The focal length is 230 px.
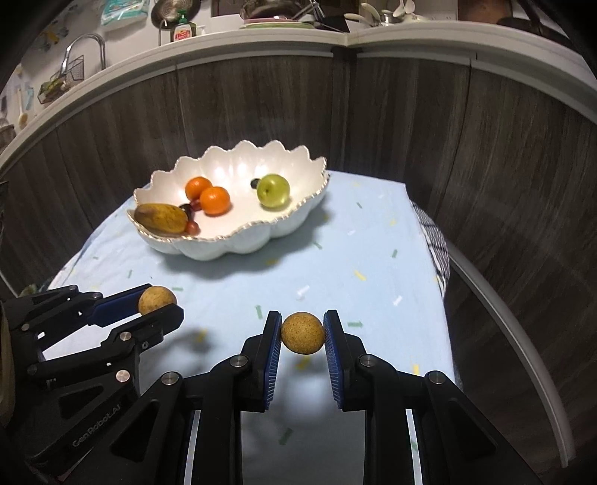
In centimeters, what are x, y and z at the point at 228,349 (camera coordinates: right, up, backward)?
(-6.4, -8.1, -18.2)

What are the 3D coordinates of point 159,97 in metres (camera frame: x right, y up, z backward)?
(-0.340, 0.382, -0.374)

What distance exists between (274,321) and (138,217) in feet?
0.779

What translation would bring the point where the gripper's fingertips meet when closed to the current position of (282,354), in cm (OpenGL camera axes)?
(-1.7, -4.5, -5.0)

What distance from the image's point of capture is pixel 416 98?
31.2 cm

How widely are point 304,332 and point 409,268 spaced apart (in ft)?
0.613

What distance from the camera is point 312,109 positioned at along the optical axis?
1.727 feet

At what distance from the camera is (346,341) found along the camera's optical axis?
0.089 meters

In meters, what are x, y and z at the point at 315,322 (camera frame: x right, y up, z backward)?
(0.007, -0.031, -0.108)

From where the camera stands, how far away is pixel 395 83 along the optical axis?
34.2 cm

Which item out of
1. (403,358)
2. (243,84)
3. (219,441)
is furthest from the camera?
(243,84)

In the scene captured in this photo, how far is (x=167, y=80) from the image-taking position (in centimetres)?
35.2

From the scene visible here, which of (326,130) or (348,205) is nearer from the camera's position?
(348,205)

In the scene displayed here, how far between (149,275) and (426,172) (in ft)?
1.564

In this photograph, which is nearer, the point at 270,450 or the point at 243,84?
the point at 270,450

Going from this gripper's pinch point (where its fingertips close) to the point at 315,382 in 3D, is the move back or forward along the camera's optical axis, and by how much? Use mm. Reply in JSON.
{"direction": "forward", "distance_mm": 32}

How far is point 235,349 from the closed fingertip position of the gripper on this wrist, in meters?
0.090

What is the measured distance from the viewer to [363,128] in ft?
1.662

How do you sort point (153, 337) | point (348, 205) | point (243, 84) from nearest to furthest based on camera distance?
point (153, 337), point (348, 205), point (243, 84)

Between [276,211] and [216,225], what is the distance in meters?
0.088

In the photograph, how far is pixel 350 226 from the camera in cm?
30.5

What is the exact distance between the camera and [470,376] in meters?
0.319

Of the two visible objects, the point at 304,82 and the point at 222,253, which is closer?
the point at 222,253

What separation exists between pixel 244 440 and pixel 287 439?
0.105 ft

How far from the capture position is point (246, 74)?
414 mm

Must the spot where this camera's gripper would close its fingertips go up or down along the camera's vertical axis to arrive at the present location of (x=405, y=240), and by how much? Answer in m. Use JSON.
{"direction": "up", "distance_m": 0.058}

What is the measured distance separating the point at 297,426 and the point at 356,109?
655 millimetres
